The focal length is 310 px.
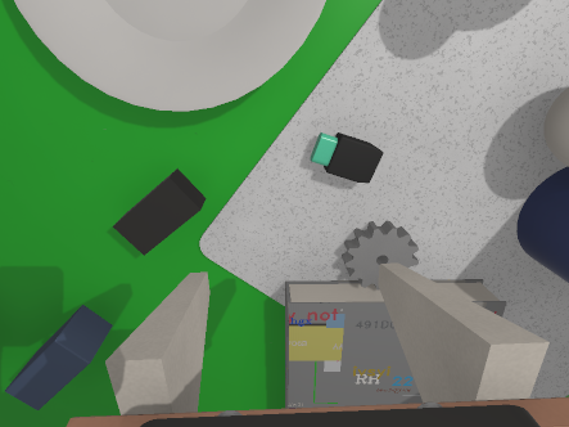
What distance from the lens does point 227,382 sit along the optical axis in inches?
10.58

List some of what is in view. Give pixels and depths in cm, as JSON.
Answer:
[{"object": "plug", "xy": [347, 157], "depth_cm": 17.8}, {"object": "block", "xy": [161, 212], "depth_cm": 18.1}, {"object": "gear", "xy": [376, 246], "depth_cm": 20.6}]

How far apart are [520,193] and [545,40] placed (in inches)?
3.41

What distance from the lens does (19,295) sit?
0.221 metres

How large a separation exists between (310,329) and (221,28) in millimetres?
190

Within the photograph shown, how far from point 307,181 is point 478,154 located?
0.333ft

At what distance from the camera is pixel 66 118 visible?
0.561 ft

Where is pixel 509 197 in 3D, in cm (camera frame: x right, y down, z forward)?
(13.8, -1.1, 21.0)

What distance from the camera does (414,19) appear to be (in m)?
0.162

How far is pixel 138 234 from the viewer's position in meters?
0.186

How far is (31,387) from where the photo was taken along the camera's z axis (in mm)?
212

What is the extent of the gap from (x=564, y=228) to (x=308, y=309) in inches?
5.80

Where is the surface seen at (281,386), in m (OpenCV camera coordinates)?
(-0.005, 0.142, 0.273)

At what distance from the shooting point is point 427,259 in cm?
22.5

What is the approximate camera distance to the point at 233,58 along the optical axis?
15.4 centimetres
